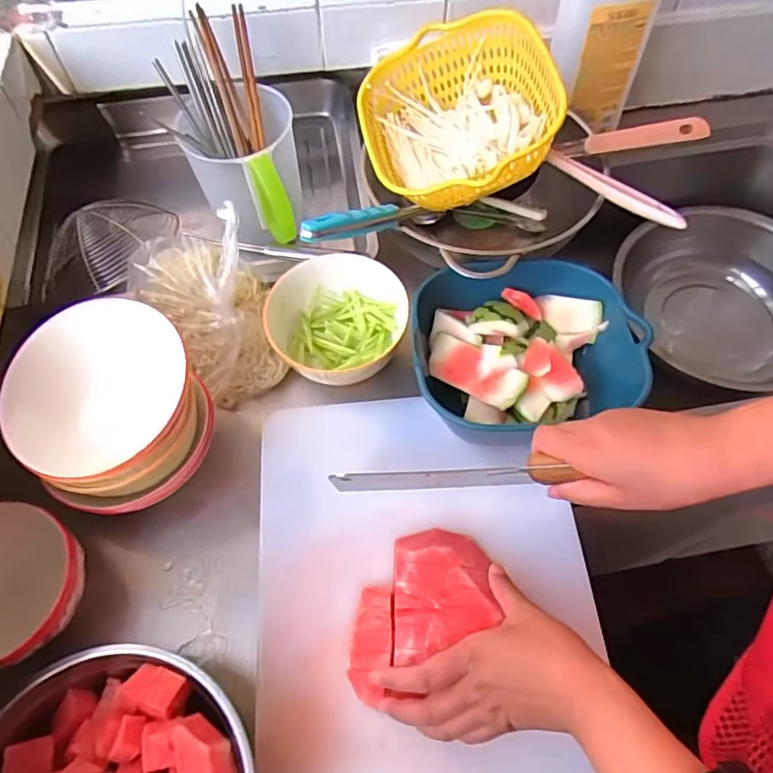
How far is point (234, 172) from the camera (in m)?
0.58
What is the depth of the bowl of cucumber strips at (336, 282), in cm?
60.3
